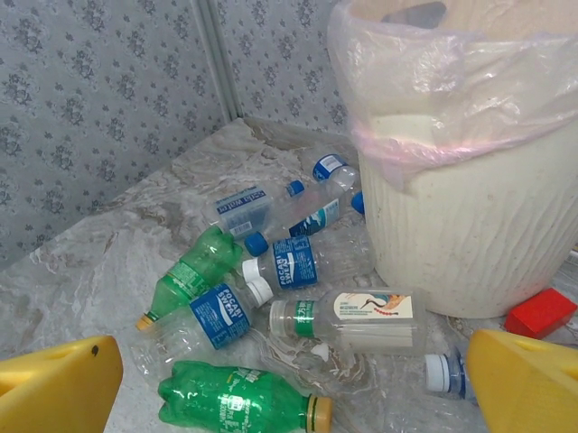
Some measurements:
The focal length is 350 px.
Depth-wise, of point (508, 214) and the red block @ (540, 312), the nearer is point (508, 214).
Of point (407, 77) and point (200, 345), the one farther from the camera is point (200, 345).
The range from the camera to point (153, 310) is 426 millimeters.
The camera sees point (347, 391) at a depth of 355 millimeters.
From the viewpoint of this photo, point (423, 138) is 258 millimeters away.
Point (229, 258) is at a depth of 466 millimeters.
